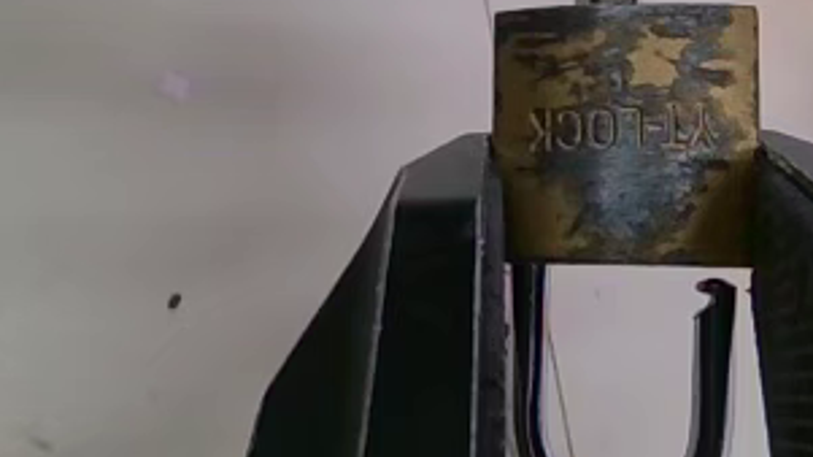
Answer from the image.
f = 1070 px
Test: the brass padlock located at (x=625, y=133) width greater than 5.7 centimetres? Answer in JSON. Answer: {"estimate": false}
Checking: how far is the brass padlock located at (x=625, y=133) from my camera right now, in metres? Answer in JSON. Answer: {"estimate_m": 0.095}
